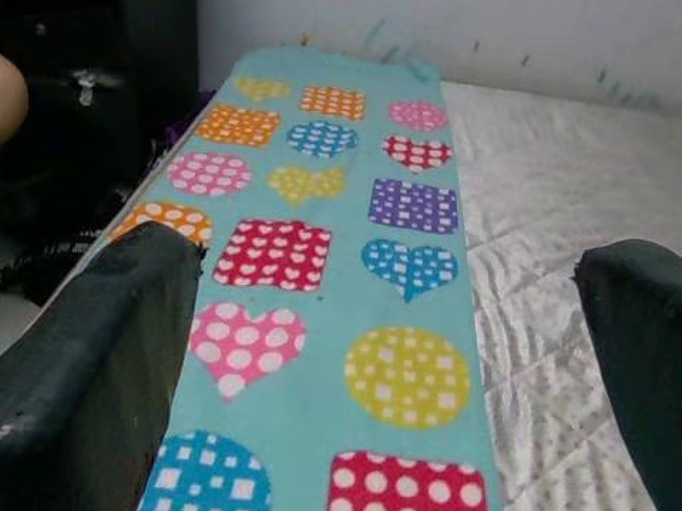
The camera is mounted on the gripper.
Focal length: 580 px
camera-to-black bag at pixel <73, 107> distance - 112.4 cm
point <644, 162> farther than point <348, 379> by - 49.3 cm
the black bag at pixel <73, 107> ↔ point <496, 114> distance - 85.5 cm
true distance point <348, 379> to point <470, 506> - 16.4 cm
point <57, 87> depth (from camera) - 109.5 cm
